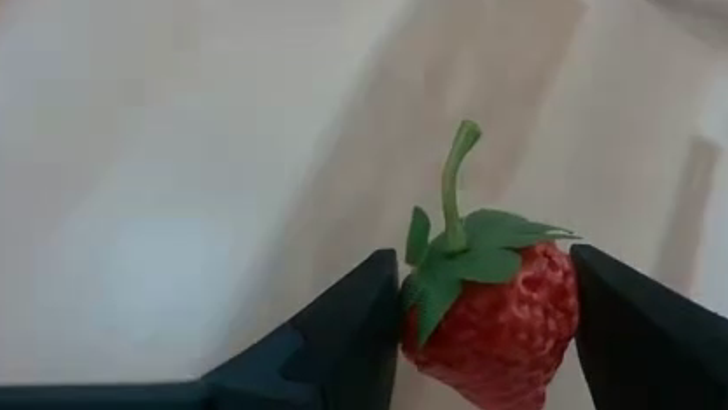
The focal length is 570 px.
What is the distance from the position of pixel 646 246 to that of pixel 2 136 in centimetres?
16.0

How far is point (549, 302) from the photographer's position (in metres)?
0.088

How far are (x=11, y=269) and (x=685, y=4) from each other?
193 mm

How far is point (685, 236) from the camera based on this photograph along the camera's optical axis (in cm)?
14.2

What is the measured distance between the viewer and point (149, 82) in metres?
0.146

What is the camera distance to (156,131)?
0.469ft

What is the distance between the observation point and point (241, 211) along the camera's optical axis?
13.9cm

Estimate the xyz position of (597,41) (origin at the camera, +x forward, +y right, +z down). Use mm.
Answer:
(156, 68, -48)

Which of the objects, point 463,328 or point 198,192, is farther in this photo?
point 198,192

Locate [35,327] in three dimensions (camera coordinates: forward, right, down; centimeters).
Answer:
(13.1, -7.0, 2.6)

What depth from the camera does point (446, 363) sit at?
9.4cm

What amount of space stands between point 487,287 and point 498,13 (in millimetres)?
98

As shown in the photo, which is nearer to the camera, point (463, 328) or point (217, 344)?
point (463, 328)

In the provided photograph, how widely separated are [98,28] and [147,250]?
0.059 metres

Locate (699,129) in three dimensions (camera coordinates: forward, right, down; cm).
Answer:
(15.0, 9.6, -2.1)

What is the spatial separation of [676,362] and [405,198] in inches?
3.34

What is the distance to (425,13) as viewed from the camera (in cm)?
15.5

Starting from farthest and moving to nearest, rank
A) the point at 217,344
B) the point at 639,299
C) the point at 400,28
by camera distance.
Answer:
the point at 400,28
the point at 217,344
the point at 639,299

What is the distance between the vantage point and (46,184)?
139mm

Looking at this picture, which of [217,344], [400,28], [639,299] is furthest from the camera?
[400,28]

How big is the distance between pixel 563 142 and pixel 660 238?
0.036 m

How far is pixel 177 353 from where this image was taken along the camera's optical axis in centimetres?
13.1
